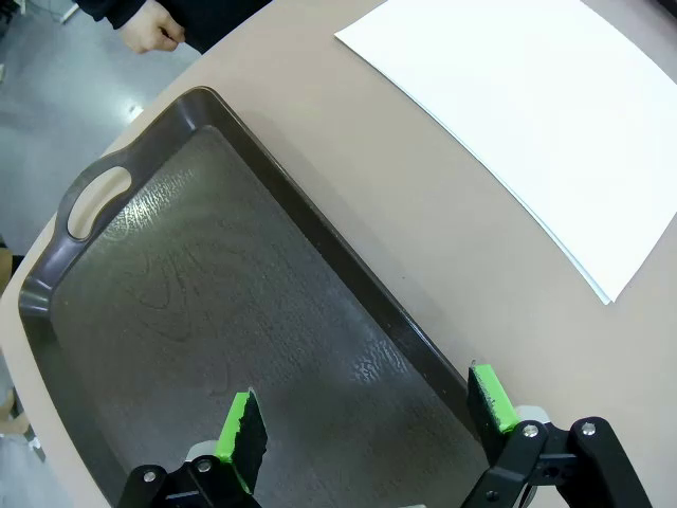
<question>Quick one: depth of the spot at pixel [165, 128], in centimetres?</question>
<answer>28.4cm.</answer>
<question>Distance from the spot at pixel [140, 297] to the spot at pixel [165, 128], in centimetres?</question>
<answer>14.2cm.</answer>
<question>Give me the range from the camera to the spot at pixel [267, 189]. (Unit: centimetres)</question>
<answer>26.8cm.</answer>
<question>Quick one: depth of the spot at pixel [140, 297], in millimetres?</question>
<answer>275mm.</answer>
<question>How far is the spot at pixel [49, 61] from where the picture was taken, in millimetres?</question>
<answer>1596mm.</answer>
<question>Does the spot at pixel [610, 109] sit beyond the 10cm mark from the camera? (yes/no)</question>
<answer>Yes.</answer>
